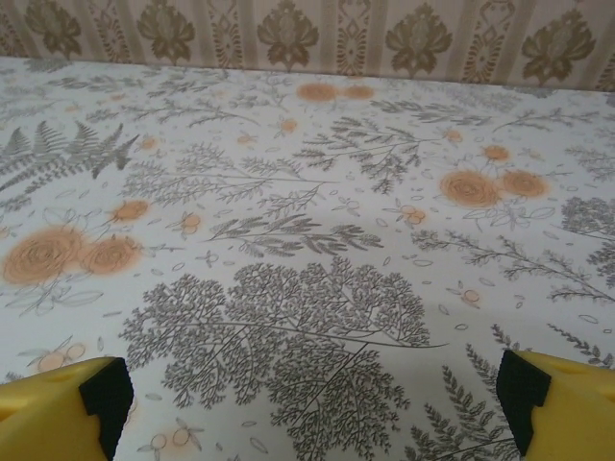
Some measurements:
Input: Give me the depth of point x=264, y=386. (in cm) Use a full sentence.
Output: From where the picture was taken, point x=264, y=386 is about 17.1 cm away.
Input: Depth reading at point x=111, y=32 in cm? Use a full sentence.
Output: Point x=111, y=32 sits 43.9 cm from the camera.
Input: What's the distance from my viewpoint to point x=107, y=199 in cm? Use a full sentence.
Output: The distance from the camera to point x=107, y=199 is 26.0 cm.
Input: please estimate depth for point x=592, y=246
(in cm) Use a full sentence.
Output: Along the camera's viewing axis, point x=592, y=246 is 22.9 cm out.
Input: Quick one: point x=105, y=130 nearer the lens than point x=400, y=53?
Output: Yes
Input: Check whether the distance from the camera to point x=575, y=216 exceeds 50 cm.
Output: No
